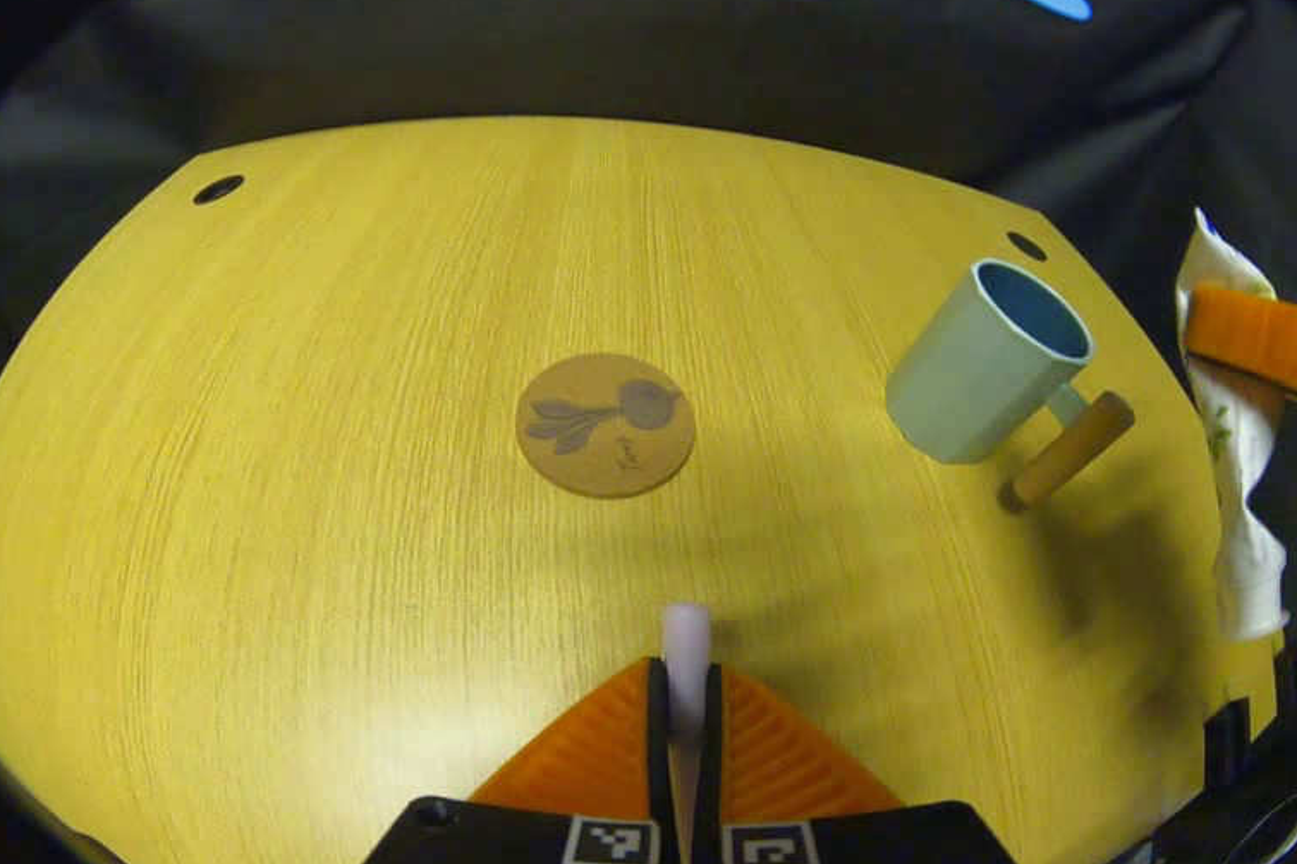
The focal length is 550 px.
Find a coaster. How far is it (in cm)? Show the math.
Location: (605, 413)
Edges: (516, 425), (693, 425)
Size in the image = 693 − 516 = 177 px
True size ≈ 8.3 cm
Distance = focal length × true size / size in the image = 550 × 8.3 / 177 = 25.8 cm
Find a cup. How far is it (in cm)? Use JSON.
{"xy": [1004, 349], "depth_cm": 21.1}
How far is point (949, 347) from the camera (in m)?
0.238
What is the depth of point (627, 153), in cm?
43.9
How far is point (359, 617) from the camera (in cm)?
17.8
